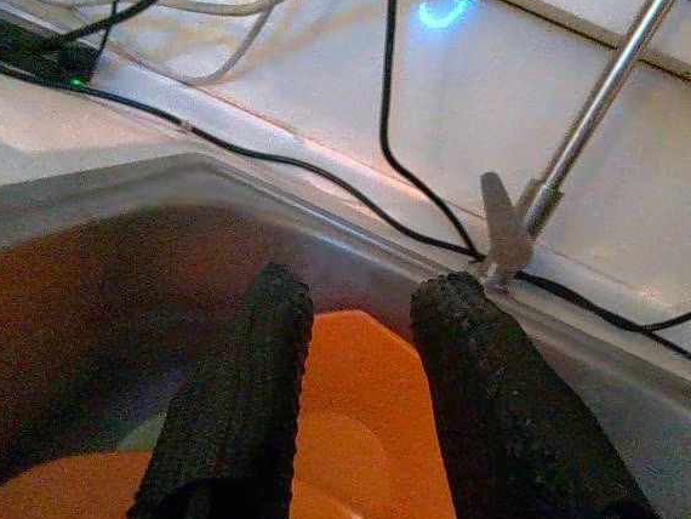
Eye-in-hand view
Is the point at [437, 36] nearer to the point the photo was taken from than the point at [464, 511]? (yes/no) No
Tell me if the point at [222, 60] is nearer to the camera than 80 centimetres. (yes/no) Yes
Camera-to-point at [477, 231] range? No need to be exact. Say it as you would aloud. Forty-two centimetres
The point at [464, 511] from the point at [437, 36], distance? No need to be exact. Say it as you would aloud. Thirty-nine centimetres
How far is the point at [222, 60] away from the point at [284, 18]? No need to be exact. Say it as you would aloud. Seven centimetres
